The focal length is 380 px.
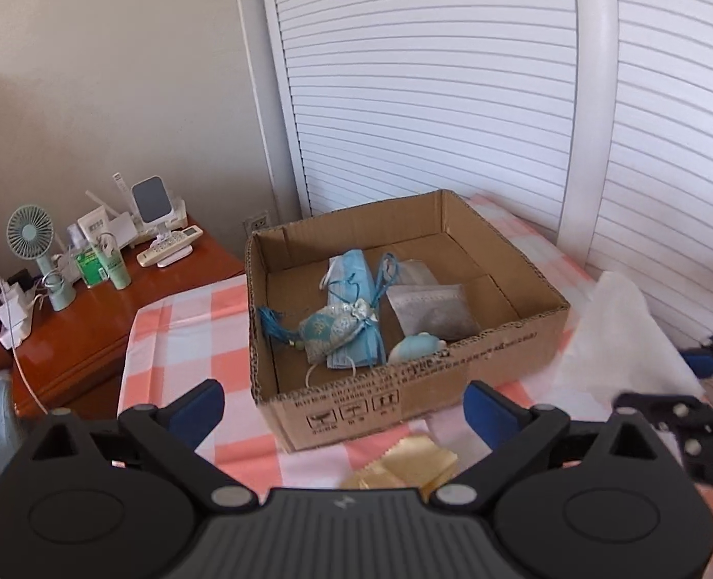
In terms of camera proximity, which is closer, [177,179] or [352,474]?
[352,474]

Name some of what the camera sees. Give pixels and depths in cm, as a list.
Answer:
- tassel (333, 331): 33.6 cm
- wooden nightstand (87, 323): 53.8 cm
- small fan (36, 234): 51.7 cm
- blue face mask (351, 277): 40.3 cm
- cardboard box (533, 344): 28.5 cm

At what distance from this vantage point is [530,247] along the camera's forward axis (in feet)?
1.557

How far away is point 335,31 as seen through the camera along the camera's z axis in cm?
64.5

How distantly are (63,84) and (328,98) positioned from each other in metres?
0.614

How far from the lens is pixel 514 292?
1.185 ft

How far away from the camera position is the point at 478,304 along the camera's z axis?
37.6cm

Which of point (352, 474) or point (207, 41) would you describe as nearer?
point (352, 474)

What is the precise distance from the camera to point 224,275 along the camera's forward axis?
1.985 ft

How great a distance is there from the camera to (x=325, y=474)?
27.5 centimetres

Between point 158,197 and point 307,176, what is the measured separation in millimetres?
469

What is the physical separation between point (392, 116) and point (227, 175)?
1.640 ft

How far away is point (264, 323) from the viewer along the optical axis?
1.101ft

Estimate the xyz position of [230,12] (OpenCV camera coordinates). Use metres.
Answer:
(-0.305, -0.691, 0.728)

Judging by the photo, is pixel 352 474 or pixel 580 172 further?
pixel 580 172

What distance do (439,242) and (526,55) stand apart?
294mm

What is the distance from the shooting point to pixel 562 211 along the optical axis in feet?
1.487

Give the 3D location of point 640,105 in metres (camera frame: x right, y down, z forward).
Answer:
(0.319, -0.205, 0.300)
